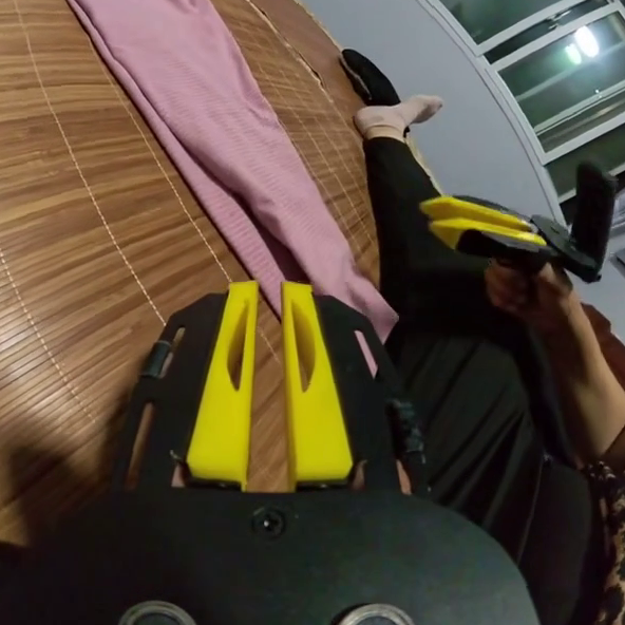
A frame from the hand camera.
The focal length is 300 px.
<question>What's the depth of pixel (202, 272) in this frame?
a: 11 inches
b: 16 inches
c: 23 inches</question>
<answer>a</answer>
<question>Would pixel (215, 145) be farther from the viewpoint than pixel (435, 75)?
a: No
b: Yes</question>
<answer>a</answer>
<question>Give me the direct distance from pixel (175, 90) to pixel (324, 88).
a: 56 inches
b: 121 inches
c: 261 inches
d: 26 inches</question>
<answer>d</answer>
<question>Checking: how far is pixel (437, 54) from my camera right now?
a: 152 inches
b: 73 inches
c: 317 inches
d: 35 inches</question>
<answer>b</answer>
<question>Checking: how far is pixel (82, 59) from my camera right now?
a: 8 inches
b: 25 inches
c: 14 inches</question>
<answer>a</answer>
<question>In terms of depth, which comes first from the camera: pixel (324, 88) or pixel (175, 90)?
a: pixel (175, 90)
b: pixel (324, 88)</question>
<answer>a</answer>
